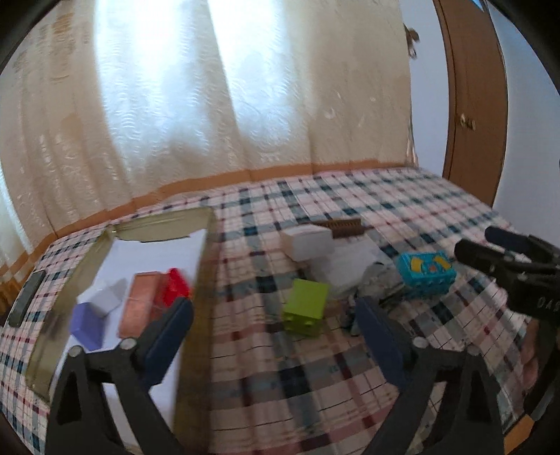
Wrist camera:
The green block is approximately 30 millimeters in width.
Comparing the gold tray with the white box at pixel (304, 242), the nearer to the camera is the white box.
